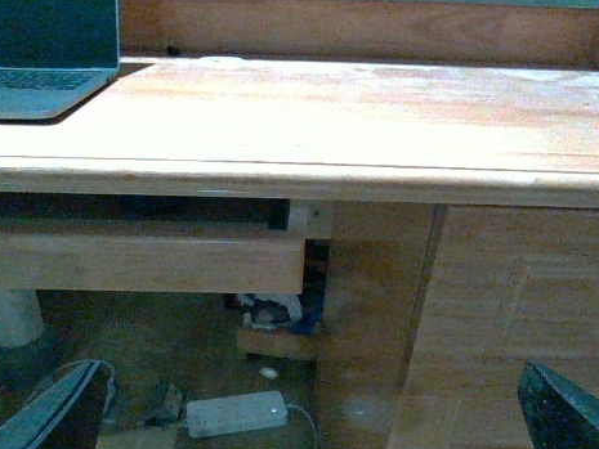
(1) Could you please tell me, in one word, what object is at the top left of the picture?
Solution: Laptop
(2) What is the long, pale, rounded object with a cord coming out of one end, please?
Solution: A power strip
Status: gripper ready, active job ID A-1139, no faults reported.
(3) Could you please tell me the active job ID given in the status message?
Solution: A-1139
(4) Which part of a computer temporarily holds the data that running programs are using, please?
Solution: RAM (main memory)
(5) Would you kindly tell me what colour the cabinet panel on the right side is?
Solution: The cabinet panel is brown.
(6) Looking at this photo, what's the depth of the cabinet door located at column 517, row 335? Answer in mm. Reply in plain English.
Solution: 423 mm from the camera.
